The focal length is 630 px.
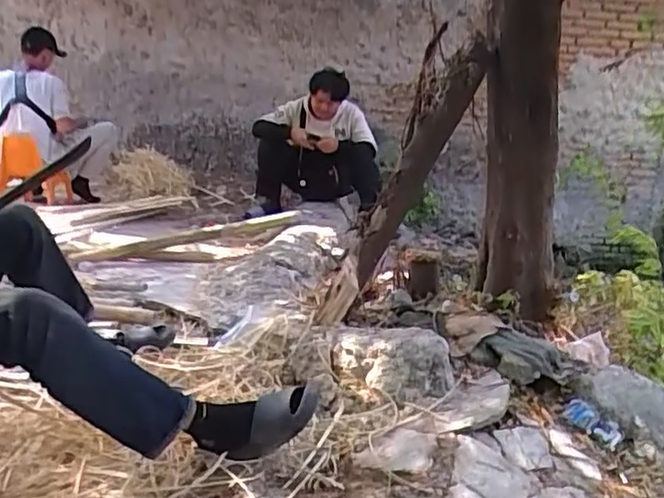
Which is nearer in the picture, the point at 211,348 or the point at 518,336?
the point at 518,336

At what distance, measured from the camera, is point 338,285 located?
6.669ft

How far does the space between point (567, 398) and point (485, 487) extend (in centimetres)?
51.4

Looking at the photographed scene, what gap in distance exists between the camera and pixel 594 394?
1.679 metres

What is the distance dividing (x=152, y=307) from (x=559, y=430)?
1511 mm

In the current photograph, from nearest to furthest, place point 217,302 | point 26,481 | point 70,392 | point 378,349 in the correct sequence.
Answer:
point 70,392 → point 26,481 → point 378,349 → point 217,302

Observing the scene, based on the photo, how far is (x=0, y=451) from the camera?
1.578 meters

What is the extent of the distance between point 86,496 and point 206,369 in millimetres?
595

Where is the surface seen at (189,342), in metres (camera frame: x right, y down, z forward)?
(-0.487, 0.321, 2.204)

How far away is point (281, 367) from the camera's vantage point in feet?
6.199

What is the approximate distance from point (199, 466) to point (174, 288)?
52.24 inches

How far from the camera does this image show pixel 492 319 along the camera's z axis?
187.3 centimetres

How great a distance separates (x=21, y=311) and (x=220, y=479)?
0.538 m

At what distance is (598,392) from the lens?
1684 millimetres

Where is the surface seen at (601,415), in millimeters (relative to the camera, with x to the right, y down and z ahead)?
(721, 445, 1648)

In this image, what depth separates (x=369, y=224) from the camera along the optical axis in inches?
75.49

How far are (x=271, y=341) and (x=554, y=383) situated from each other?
2.866ft

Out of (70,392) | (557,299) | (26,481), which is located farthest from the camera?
(557,299)

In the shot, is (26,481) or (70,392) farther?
(26,481)

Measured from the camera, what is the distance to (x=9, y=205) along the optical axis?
65.49 inches

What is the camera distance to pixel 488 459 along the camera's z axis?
141.2cm

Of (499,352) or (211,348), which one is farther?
(211,348)

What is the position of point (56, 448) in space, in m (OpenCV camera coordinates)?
(-0.664, 0.481, 1.575)
